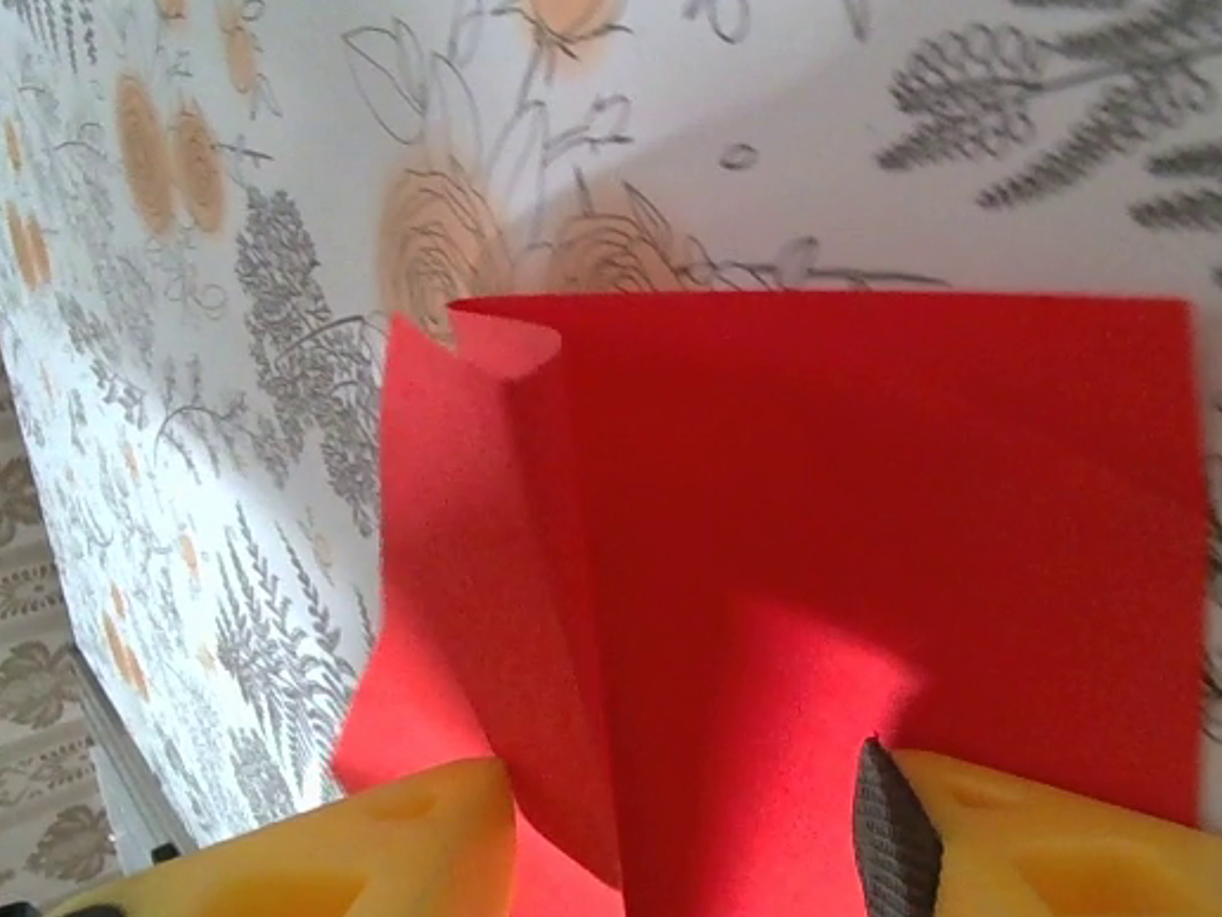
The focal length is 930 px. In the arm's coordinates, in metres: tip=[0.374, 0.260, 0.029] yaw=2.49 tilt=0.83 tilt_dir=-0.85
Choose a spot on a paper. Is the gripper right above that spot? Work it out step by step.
Paper: at (865, 491)
Going straight down, the gripper lands at: (784, 738)
Error right in the image ≈ 0.010 m
Error up in the image ≈ 0.031 m
Image right, in the arm's axes = (cos(yaw), sin(yaw)) = (cos(2.49), sin(2.49)) = (-0.795, 0.606)
Image up, in the arm's axes = (-sin(yaw), cos(yaw)) = (-0.606, -0.795)
Move = error right * image right + error up * image up = 0.010 * (-0.795, 0.606) + 0.031 * (-0.606, -0.795) = (-0.027, -0.019) m
Goal = tip + move = (0.374, 0.260) + (-0.027, -0.019) = (0.347, 0.241) m
Distance to move = sqrt((-0.027)^2 + (-0.019)^2) = 0.033 m
Lined up (within 0.02 m)? 0.033 >= 0.02, so no
